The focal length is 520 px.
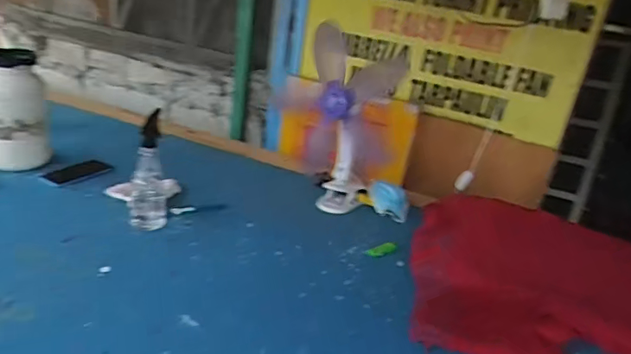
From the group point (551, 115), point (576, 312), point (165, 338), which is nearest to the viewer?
point (165, 338)

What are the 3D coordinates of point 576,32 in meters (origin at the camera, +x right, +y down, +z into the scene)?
(0.641, -0.355, 1.264)

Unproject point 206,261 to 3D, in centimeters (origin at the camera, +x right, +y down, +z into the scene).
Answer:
(-21.0, 16.2, 99.1)

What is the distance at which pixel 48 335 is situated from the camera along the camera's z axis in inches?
29.86

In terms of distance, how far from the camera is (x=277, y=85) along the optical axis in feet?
5.52

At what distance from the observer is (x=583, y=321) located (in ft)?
3.25

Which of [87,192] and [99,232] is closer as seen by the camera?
[99,232]

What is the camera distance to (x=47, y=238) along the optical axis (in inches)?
39.96

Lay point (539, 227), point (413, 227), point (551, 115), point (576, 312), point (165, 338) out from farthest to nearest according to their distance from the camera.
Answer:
point (551, 115), point (413, 227), point (539, 227), point (576, 312), point (165, 338)

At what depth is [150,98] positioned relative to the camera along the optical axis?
1873 millimetres

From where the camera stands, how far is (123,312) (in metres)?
0.82

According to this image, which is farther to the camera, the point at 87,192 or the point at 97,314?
the point at 87,192

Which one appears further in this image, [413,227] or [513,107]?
[513,107]

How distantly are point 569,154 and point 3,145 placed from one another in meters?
2.32

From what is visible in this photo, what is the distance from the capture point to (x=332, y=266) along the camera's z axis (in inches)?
41.19

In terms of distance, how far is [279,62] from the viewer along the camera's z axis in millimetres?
1650

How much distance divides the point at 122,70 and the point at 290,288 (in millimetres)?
1277

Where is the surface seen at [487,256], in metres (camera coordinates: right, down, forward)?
(0.351, 0.161, 1.048)

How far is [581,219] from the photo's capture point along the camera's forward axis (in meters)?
2.57

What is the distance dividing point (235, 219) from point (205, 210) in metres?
0.07

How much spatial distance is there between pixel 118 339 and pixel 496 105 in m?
1.08

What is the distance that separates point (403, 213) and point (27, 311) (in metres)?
0.81

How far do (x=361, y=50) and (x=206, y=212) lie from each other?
677 mm
